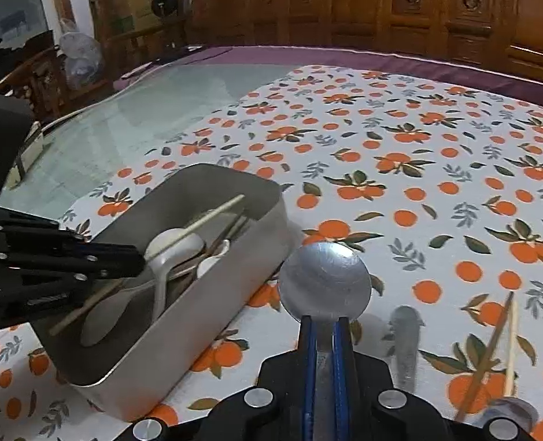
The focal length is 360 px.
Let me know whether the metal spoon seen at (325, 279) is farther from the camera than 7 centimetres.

yes

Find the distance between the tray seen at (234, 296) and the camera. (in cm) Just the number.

24.6

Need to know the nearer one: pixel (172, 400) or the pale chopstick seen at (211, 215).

pixel (172, 400)

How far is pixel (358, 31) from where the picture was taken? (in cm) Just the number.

123.4

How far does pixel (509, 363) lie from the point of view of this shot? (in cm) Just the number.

17.4

